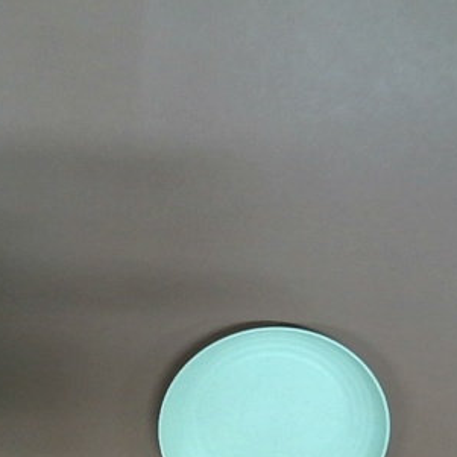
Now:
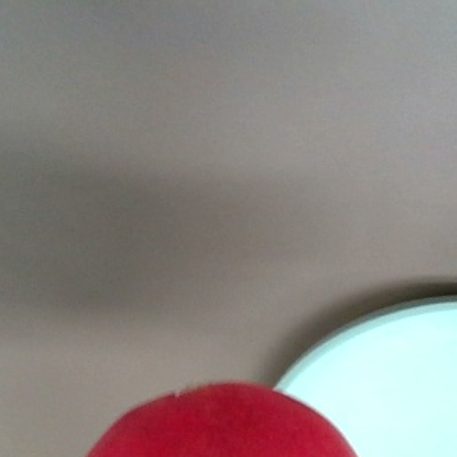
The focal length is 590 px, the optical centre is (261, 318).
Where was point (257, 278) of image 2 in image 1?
[159, 319]
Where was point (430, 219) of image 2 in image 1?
[252, 282]
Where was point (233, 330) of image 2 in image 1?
[146, 354]
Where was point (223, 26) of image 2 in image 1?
[139, 184]
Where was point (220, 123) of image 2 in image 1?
[138, 230]
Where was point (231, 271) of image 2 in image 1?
[144, 315]
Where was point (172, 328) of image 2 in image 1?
[109, 354]
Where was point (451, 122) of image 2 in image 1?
[255, 230]
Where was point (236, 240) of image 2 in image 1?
[147, 296]
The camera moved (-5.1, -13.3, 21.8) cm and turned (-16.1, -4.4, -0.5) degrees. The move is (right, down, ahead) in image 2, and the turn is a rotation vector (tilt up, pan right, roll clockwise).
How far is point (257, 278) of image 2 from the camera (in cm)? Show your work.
Match in image 1: (159, 319)
Lens distortion: small
With the camera's turn undone = (159, 319) rotated by (16.1, 4.4, 0.5) degrees = (203, 149)
Disparity in y = 149 - 278 = -129 px
Pixels from centre = 149 - 318 = -169 px
Depth = (focal length * move down - pixels from centre * move ahead) / disparity = (590 * (-13.3) - (-169) * 21.8) / (-129) = (-7847 - (-3684.2)) / (-129) = -4162.8 / (-129) = 32.3 cm
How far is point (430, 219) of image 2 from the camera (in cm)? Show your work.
Match in image 1: (252, 282)
Lens distortion: small
With the camera's turn undone = (252, 282) rotated by (16.1, 4.4, 0.5) degrees = (300, 108)
Disparity in x = 300 - 430 = -130 px
Pixels from centre = 300 - 261 = 39 px
Depth = (focal length * move right - pixels from centre * move ahead) / disparity = (590 * (-5.1) - 39 * 21.8) / (-130) = (-3009 - 850.2) / (-130) = -3859.2 / (-130) = 29.7 cm
